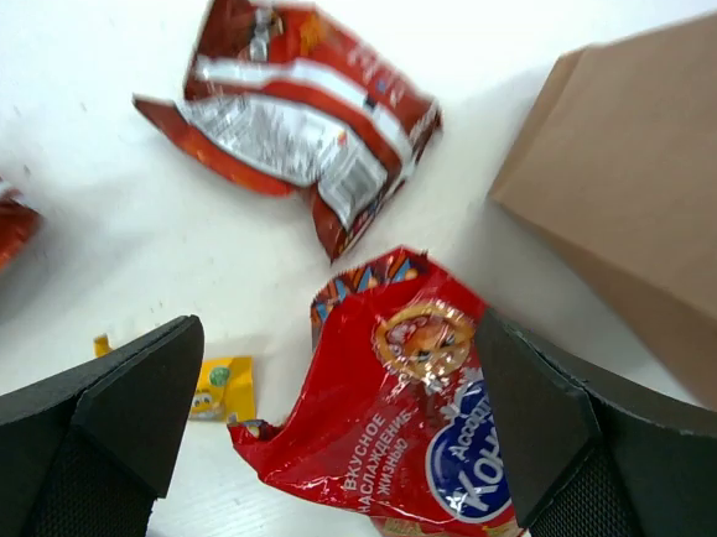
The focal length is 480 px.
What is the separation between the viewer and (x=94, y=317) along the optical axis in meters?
0.38

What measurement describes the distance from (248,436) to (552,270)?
271 millimetres

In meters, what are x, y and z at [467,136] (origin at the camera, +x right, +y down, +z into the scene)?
(0.093, -0.113, 0.412)

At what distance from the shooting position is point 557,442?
91 mm

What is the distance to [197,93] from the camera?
39.0 centimetres

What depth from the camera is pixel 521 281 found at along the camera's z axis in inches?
15.52

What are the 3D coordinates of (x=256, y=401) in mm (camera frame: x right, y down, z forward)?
(-78, 103, 372)

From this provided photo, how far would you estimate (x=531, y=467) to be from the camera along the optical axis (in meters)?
0.10

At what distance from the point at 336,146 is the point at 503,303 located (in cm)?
18.4

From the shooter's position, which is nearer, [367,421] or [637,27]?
[367,421]

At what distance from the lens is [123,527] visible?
10.0cm

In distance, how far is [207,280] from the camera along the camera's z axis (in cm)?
38.6

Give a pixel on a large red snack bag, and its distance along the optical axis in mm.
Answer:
[405,442], 294 mm

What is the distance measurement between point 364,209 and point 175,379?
24.2 cm

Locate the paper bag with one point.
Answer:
(640,194)

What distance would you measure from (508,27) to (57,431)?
1.525ft

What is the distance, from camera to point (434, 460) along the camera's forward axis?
29.1 centimetres

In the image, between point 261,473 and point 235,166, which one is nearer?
point 261,473

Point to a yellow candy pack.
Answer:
[213, 389]

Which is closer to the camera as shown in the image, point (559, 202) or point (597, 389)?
point (597, 389)

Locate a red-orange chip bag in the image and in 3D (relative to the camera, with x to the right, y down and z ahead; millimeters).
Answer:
(295, 120), at (-45, -105, 343)
